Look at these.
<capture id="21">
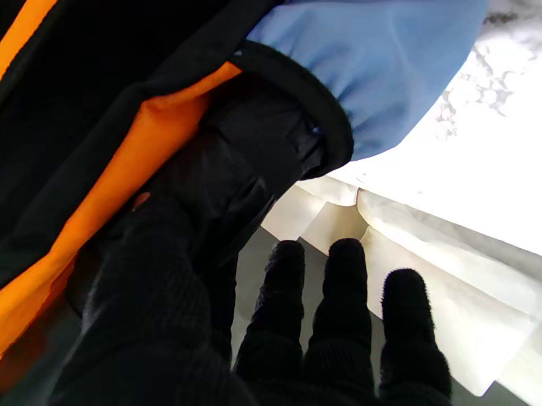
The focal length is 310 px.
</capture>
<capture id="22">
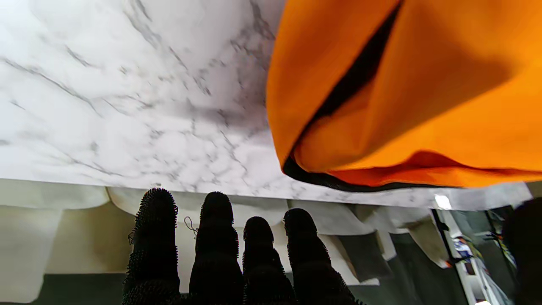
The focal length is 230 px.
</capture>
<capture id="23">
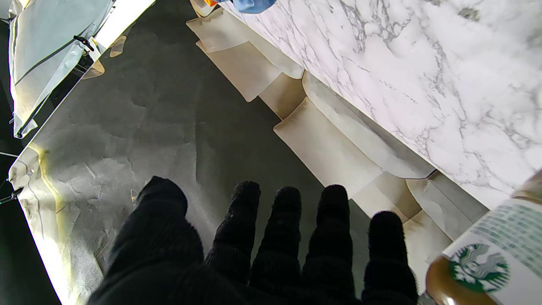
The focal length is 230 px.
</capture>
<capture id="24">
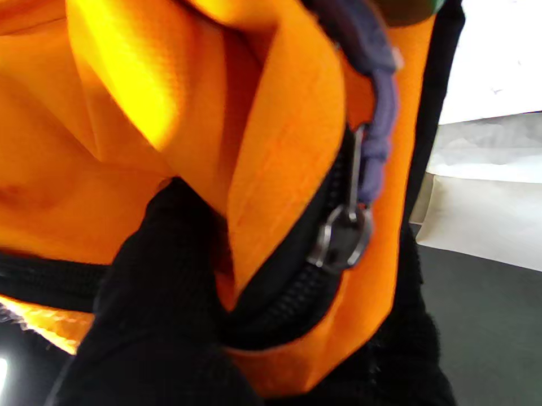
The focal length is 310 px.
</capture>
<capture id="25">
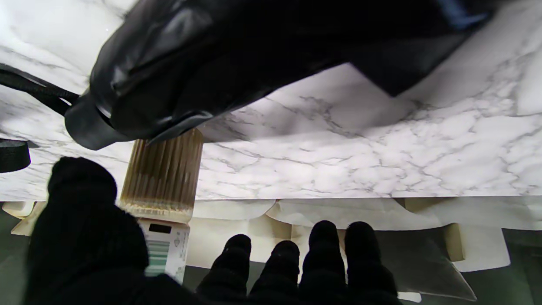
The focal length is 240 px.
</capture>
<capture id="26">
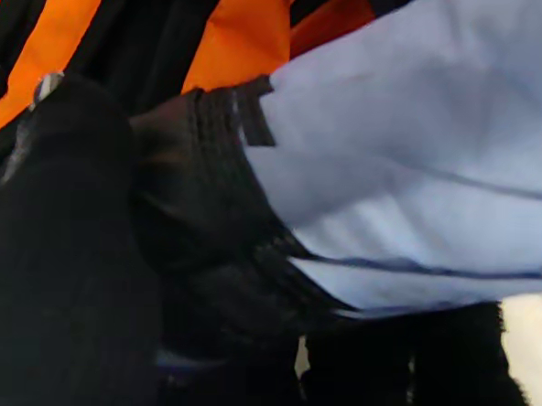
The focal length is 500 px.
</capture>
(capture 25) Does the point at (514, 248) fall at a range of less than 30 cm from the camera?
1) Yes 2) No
2)
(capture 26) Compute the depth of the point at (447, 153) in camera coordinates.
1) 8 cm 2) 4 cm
1)
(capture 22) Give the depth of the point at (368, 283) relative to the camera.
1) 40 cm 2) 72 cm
2)
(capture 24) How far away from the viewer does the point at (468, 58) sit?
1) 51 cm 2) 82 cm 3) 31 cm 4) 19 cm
3)
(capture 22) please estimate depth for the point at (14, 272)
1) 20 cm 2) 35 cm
2)
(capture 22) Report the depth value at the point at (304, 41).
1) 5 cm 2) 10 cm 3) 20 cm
2)
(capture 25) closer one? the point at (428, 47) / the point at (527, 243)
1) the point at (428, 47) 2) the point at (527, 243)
1)
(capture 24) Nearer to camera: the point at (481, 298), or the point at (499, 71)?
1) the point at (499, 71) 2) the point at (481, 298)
1)
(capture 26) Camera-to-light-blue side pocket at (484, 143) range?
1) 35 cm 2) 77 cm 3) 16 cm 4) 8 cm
4)
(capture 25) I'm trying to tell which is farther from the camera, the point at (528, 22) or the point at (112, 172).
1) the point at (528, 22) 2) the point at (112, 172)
2)
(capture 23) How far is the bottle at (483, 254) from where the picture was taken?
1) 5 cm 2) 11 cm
2)
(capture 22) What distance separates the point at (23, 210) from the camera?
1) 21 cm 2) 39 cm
2)
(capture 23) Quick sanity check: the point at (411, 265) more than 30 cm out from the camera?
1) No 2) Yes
2)
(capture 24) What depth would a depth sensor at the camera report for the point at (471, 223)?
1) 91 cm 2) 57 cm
2)
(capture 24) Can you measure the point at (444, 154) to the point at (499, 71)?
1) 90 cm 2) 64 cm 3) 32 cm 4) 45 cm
3)
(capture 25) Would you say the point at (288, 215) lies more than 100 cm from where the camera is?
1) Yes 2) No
2)
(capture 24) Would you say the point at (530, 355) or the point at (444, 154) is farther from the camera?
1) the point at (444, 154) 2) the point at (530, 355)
1)
